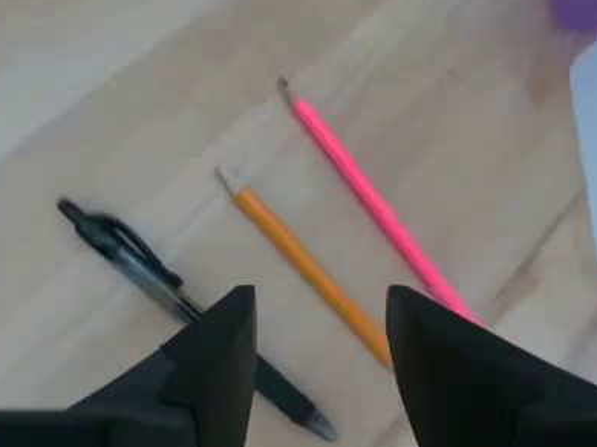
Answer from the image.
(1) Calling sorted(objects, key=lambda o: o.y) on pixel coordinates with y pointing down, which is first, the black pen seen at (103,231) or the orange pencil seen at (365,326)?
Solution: The black pen.
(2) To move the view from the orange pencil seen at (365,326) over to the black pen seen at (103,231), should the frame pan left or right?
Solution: Left.
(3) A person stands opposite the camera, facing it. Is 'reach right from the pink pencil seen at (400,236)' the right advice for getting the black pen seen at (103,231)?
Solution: Yes.
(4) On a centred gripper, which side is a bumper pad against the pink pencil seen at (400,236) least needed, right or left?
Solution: Left.
